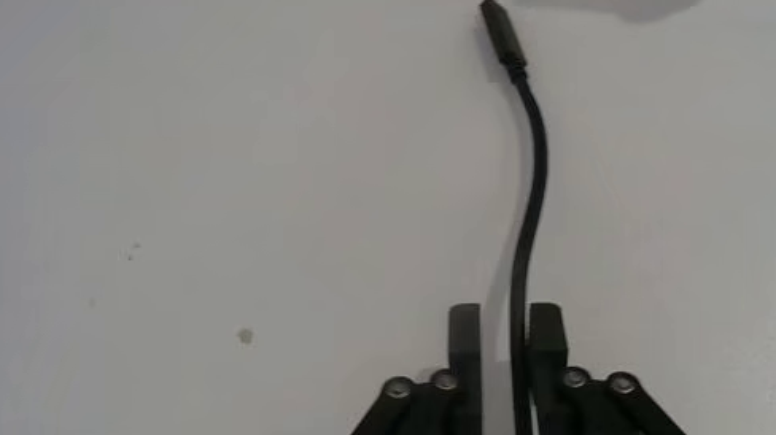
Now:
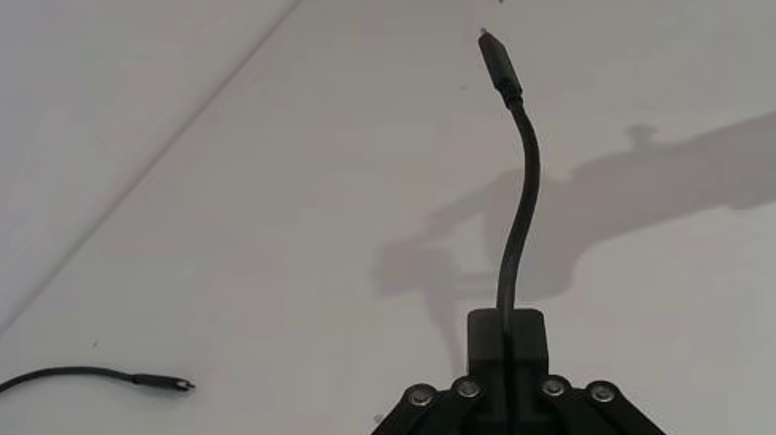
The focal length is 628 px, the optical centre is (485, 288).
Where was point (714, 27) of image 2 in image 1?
out of view
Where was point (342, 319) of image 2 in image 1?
[197, 174]
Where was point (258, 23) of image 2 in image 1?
out of view
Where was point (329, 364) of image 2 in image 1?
[181, 241]
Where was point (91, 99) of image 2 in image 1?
out of view
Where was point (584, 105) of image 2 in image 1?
out of view
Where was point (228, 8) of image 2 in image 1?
out of view
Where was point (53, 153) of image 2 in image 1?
out of view
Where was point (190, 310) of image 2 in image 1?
out of view
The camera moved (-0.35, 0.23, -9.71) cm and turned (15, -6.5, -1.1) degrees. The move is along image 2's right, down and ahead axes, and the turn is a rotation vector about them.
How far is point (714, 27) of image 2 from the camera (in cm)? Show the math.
In image 1: out of view, so can't triangulate
Depth by eye ≈ 44.6 cm
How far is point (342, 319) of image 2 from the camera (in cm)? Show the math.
In image 1: (197, 174)
Lens distortion: small
Without the rotation = (197, 174) rotated by (-15, 6.5, 1.1) degrees = (283, 337)
Parallax in x = 283 - 342 = -59 px
Pixels from centre = 283 - 485 = -202 px
Depth = (focal length * move right - pixels from centre * move ahead) / parallax = (628 * (-0.35) - (-202) * (-9.71)) / (-59) = (-219.8 - 1961.42) / (-59) = -2181.22 / (-59) = 37.0 cm
